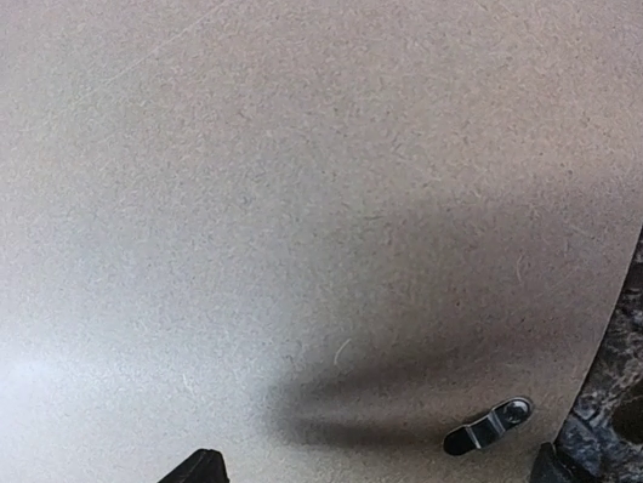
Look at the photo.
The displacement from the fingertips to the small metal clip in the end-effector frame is 2.6 cm right, 0.6 cm up and 0.8 cm forward.
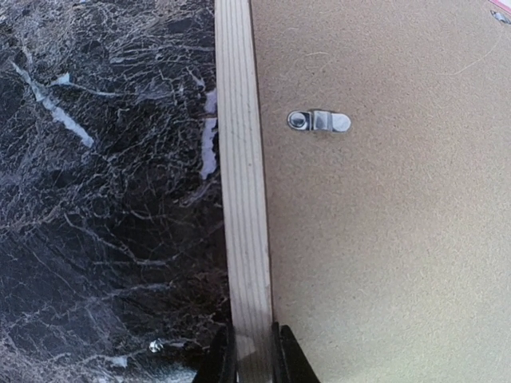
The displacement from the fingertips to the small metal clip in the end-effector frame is 2.4 cm right, 7.1 cm up and 4.7 cm forward.
